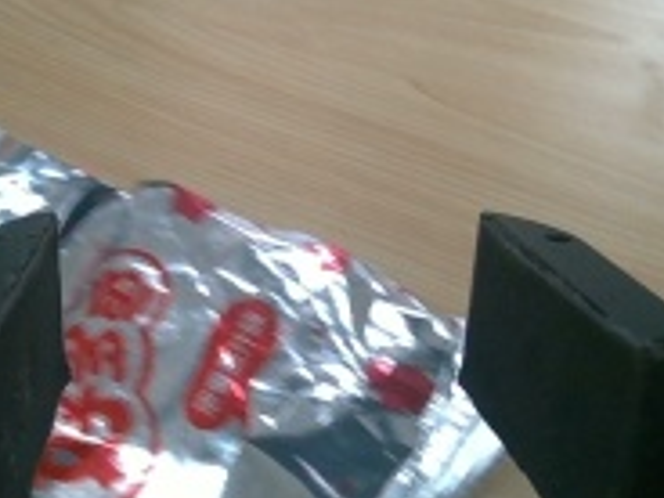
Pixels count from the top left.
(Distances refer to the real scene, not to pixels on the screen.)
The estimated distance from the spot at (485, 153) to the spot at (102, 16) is 148 mm.
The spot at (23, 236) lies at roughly 93 mm from the camera.
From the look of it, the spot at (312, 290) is 184 mm from the camera.
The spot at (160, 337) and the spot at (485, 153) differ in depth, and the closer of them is the spot at (160, 337).
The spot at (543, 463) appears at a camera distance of 92 mm.
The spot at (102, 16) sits 282 mm from the camera.
